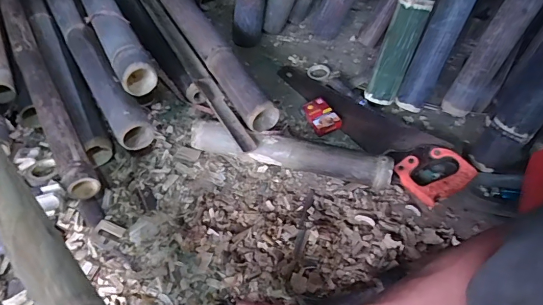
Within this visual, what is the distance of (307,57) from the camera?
3.300 feet

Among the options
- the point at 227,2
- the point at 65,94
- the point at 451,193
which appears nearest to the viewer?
the point at 451,193

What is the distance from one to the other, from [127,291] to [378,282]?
1.340 feet

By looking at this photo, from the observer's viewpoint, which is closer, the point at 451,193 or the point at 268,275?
the point at 268,275

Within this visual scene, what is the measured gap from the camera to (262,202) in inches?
29.28

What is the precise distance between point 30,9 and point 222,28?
503 millimetres

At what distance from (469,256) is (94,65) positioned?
773 millimetres

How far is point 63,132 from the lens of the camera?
2.298 feet

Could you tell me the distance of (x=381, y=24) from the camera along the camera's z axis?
959mm

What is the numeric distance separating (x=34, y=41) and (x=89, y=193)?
42.9 centimetres

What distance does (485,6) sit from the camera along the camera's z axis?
1.019 metres

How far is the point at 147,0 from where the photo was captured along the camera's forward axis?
106.5cm

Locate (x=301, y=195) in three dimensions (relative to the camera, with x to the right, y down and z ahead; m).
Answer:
(0.059, 0.085, 0.749)

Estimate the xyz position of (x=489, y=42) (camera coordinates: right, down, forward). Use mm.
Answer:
(425, -216, 744)

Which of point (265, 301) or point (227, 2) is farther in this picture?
point (227, 2)

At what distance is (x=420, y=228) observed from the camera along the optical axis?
69.0 cm

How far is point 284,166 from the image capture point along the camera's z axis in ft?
2.548

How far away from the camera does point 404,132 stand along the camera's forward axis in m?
0.789

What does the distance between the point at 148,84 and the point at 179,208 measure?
258 mm

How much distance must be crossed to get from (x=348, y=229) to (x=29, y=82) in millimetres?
706

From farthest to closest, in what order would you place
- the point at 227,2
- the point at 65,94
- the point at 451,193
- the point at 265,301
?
the point at 227,2 → the point at 65,94 → the point at 451,193 → the point at 265,301

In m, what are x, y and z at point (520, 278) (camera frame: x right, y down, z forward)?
(0.157, 0.079, 0.241)
